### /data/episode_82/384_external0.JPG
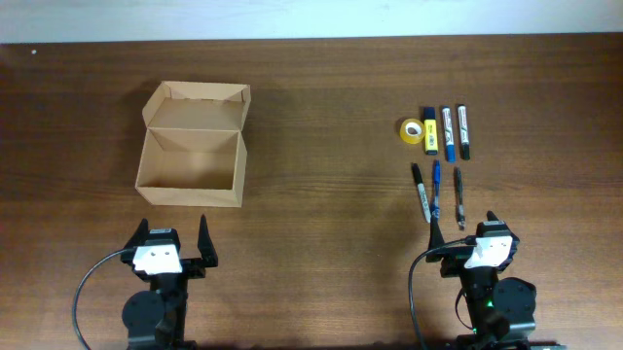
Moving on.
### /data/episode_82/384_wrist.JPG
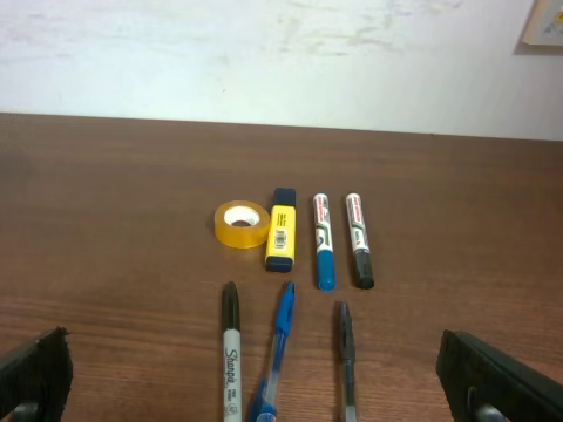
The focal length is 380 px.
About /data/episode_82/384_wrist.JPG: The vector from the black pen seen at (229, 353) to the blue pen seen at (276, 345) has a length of 3.5 cm.
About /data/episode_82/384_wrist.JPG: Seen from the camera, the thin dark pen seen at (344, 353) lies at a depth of 27.6 cm.
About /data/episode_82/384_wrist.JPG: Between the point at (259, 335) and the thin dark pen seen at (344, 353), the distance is 6.3 cm.
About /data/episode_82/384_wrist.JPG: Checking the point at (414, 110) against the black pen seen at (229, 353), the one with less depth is the black pen seen at (229, 353).
